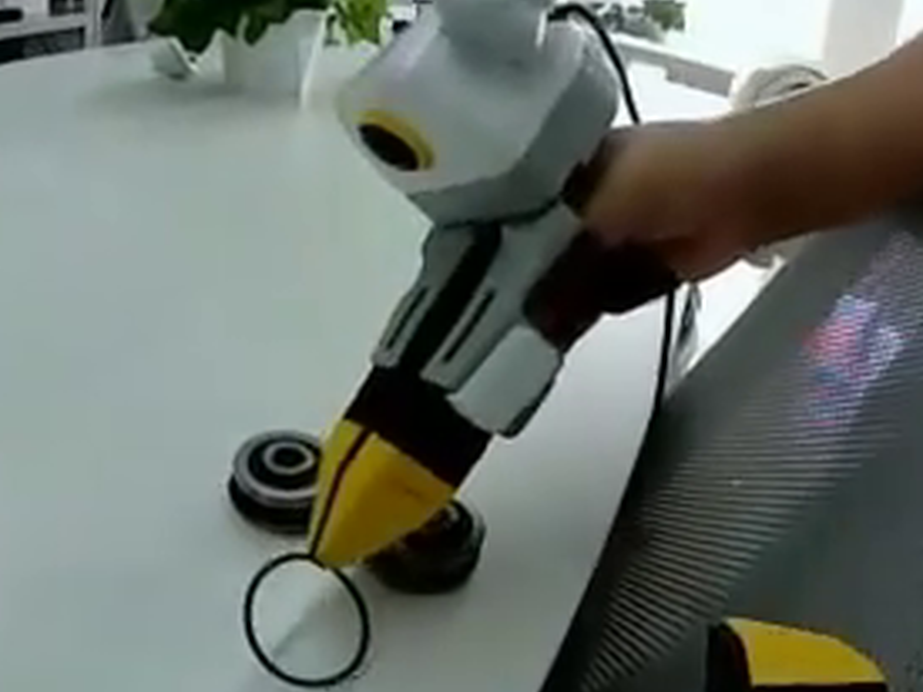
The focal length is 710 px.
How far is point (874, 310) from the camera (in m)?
0.241
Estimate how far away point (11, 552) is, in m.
0.232
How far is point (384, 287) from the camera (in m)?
0.458
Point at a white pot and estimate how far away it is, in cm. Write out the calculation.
Pixel: (270, 65)
Edge pixels: (226, 57), (317, 57)
Size in the image = 317 - 226 = 91 px
Real size ≈ 12.6 cm
Distance from the camera = focal length × real size / size in the image = 710 × 12.6 / 91 = 98.3 cm
